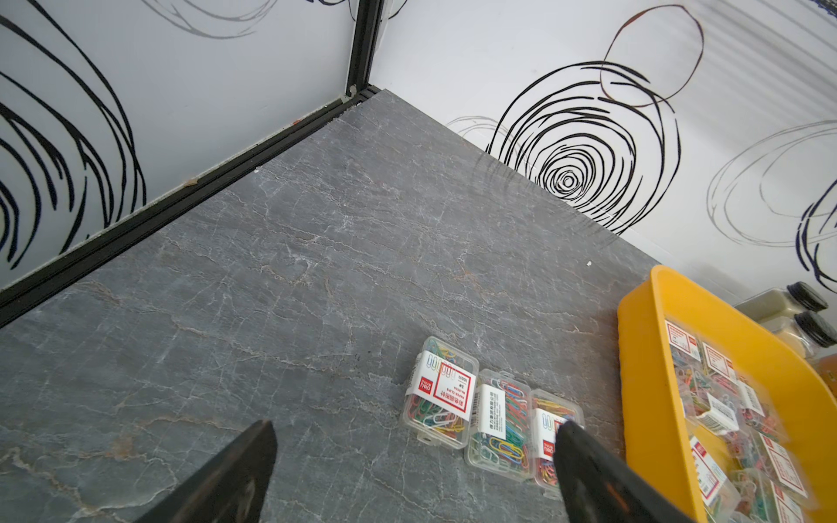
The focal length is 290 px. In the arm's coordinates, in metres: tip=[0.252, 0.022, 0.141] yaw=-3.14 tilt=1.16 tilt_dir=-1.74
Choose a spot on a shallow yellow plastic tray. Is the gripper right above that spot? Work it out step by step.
Shallow yellow plastic tray: pixel (669, 297)
Where the gripper would land: (341, 470)
Gap right in the picture ~ 0.397 m
Gap up in the picture ~ 0.188 m
Picture right, in the arm's axes = (cos(yaw), sin(yaw)) = (cos(-3.14), sin(-3.14)) = (-1.000, -0.002)
Picture up, in the arm's axes = (-sin(yaw), cos(yaw)) = (0.002, -1.000)
Move = gap right * picture right + gap up * picture up = 0.397 * (-1.000, -0.002) + 0.188 * (0.002, -1.000) = (-0.397, -0.189) m
Target = tip + move = (0.252, 0.022) + (-0.397, -0.189) = (-0.145, -0.167) m
Distance to move = sqrt((-0.397)**2 + (-0.189)**2) = 0.440 m
Lined up (within 0.02 m)? 0.440 >= 0.02, so no
